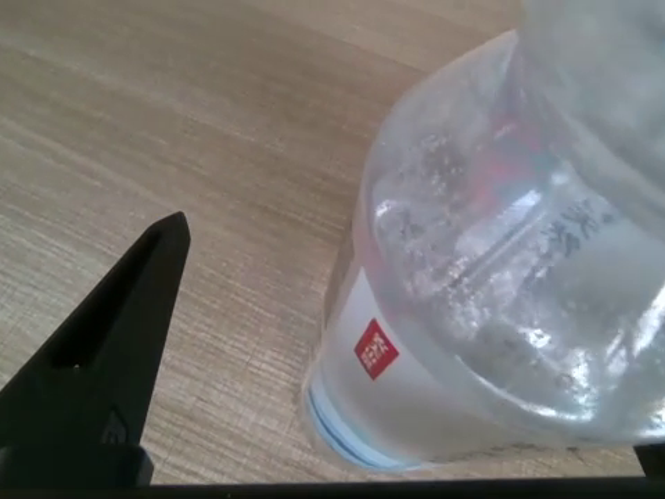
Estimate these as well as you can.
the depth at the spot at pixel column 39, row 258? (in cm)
19.9 centimeters
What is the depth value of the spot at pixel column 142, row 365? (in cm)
8.9 centimeters
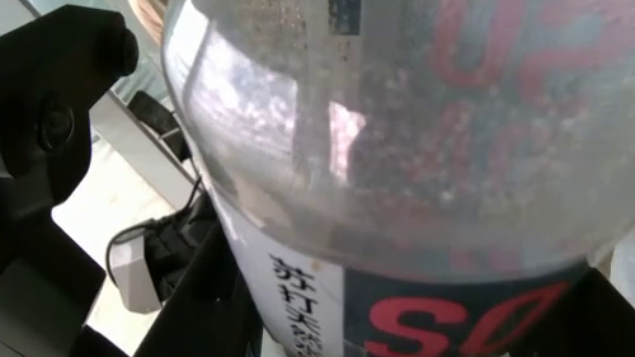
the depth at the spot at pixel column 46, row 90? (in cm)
12.6 centimeters
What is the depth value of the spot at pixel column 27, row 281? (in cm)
17.7 centimeters
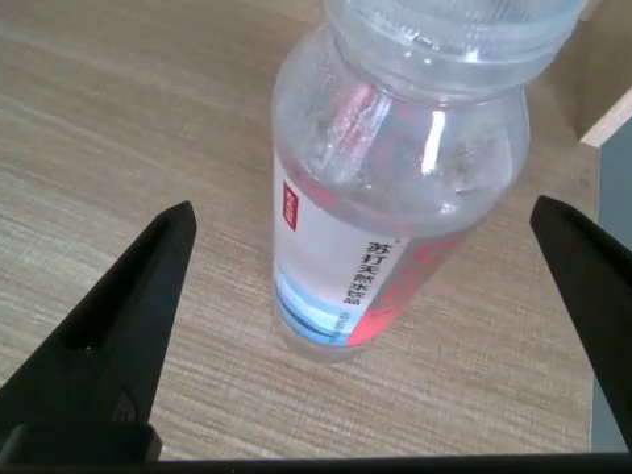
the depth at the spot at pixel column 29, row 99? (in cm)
26.7 centimeters
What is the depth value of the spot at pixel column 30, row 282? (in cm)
22.1 centimeters
